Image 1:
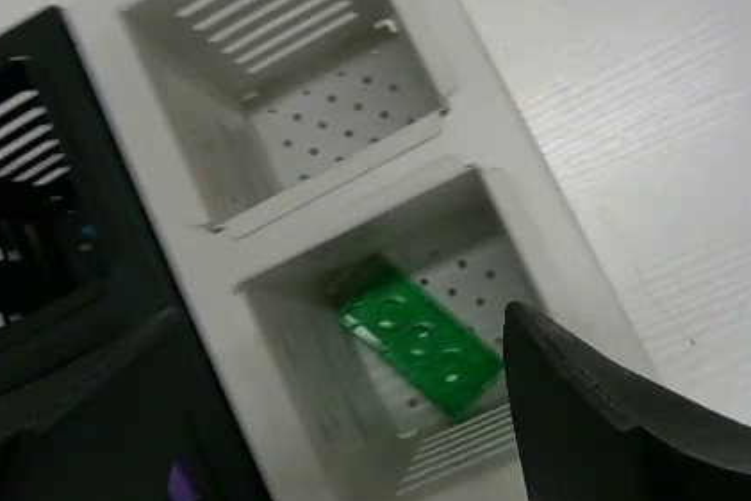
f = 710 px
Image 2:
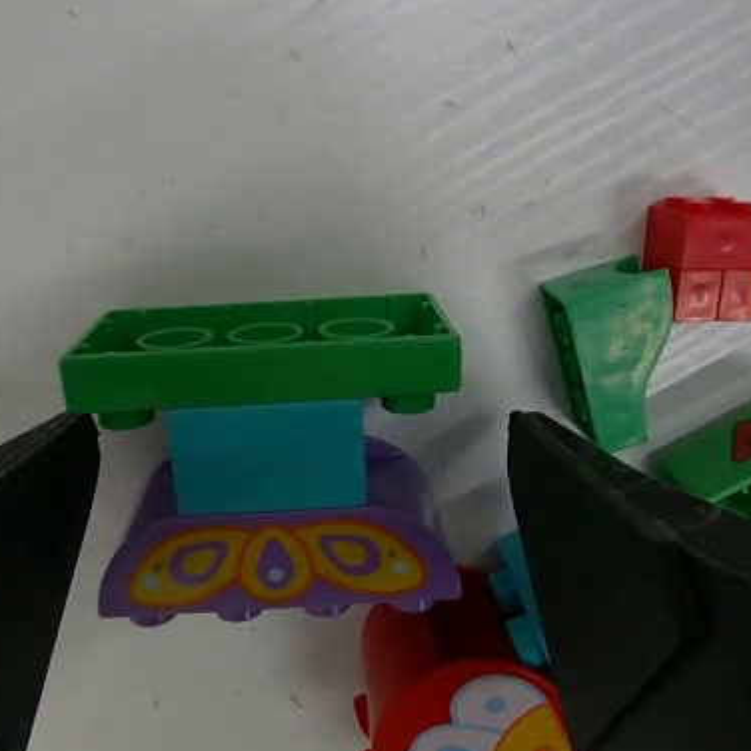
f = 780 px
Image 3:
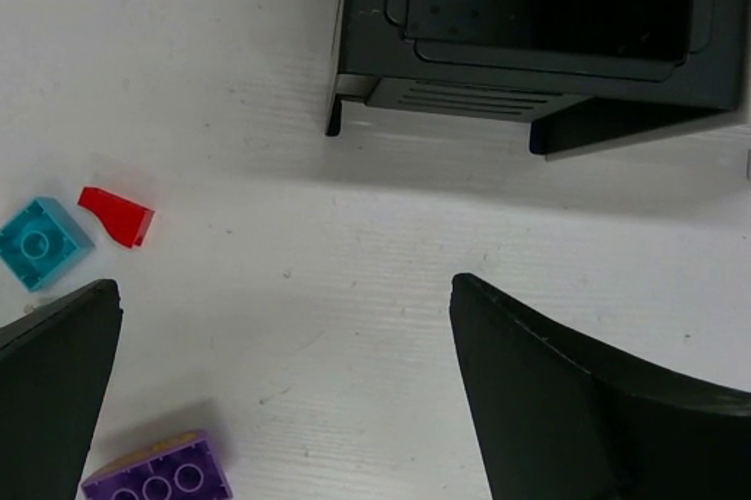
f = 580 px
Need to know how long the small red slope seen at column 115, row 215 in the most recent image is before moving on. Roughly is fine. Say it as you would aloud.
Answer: thirty-four millimetres
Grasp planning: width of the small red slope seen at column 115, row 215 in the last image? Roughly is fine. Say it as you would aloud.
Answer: seventeen millimetres
